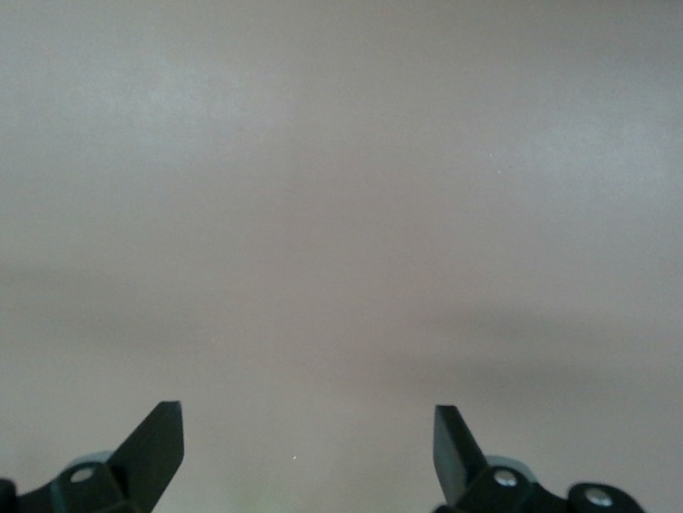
Give the depth of the surface at (458, 235) relative to the camera.
[A] 516.9cm
[B] 246.1cm
[C] 117.2cm
[D] 55.8cm
D
In this picture, how far from the camera is the surface at (669, 449)?
[A] 126.0cm
[B] 59.4cm
B
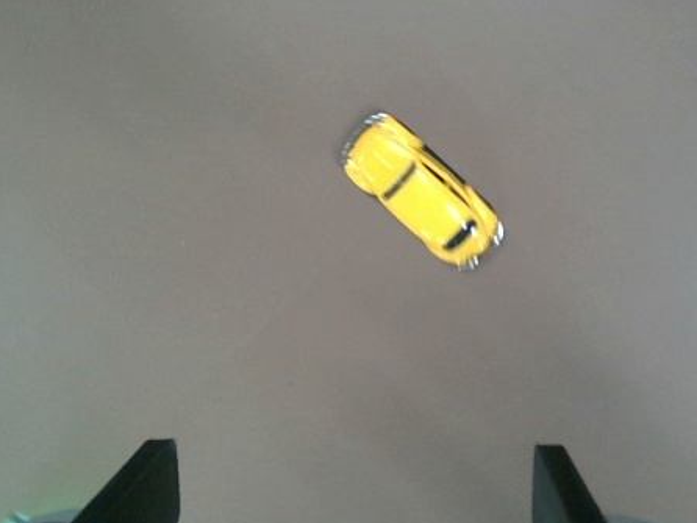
Give the depth of the surface at (383, 153) relative to the camera.
[A] 36.5cm
[B] 75.2cm
A
In this picture, how far from the camera is the surface at (117, 99)?
[A] 67.6cm
[B] 42.2cm
[C] 26.4cm
[D] 16.5cm
B
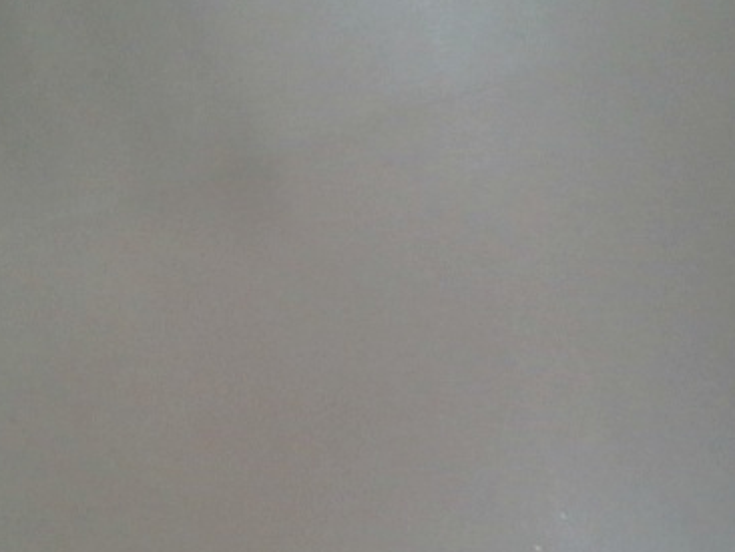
Give the depth of the surface at (545, 169) relative to the camera.
[A] 11.3cm
[B] 44.2cm
[C] 22.4cm
[D] 5.7cm
B
In this picture, how far from the camera is the surface at (93, 500)?
[A] 15.8cm
[B] 26.6cm
[C] 44.8cm
C
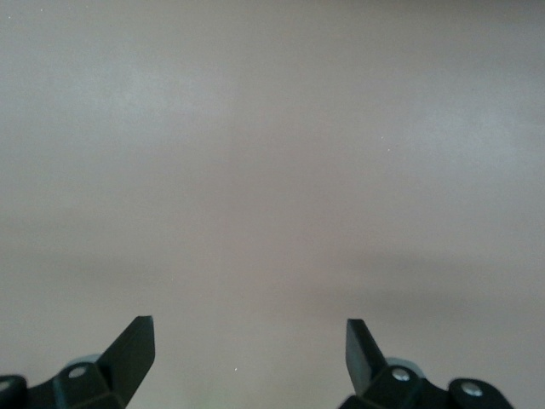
Give the depth of the surface at (217, 360) relative to the camera.
[A] 120.0cm
[B] 464.1cm
[C] 236.0cm
[D] 61.0cm
D
In this picture, how far from the camera is the surface at (513, 204)?
[A] 93.0cm
[B] 154.8cm
[C] 55.9cm
C
